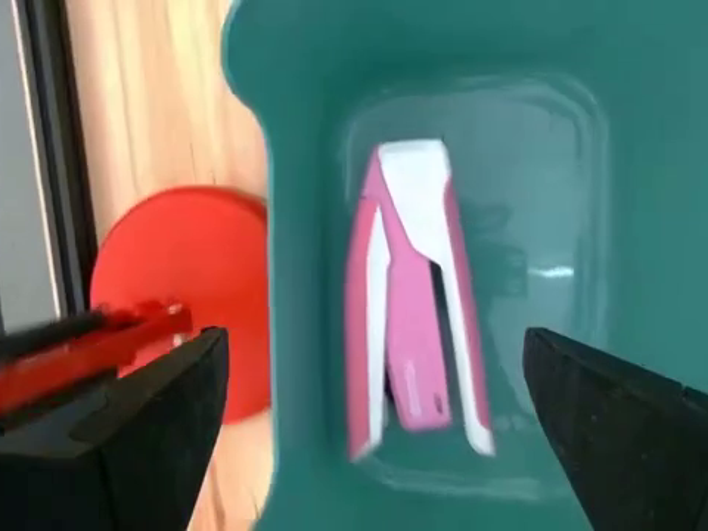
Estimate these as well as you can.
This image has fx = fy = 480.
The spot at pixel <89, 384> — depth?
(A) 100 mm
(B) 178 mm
(B)
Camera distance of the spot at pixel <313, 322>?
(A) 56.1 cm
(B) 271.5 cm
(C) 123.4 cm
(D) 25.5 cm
(D)
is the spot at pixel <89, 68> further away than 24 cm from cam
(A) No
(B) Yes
(B)
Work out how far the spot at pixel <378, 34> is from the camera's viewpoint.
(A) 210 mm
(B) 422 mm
(A)
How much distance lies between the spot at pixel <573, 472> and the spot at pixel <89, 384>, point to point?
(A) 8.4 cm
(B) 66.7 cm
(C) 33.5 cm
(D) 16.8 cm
(D)
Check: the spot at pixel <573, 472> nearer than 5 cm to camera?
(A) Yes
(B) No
(B)
